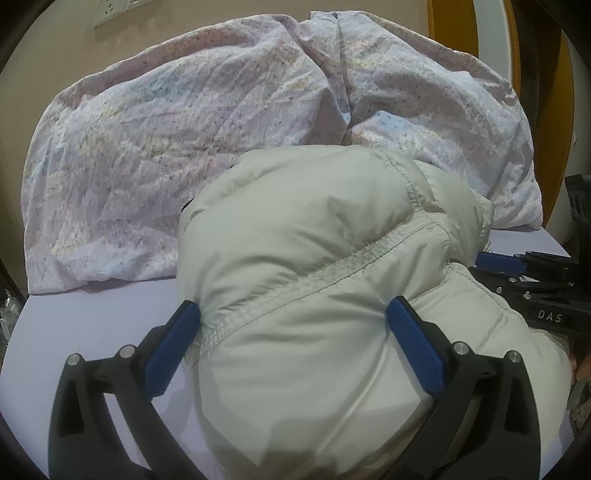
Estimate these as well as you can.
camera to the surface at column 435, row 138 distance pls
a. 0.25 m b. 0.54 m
a
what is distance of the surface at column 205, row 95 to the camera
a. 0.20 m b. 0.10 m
a
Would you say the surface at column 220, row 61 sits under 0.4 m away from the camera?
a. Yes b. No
a
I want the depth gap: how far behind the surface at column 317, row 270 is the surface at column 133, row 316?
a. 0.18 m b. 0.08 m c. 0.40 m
b
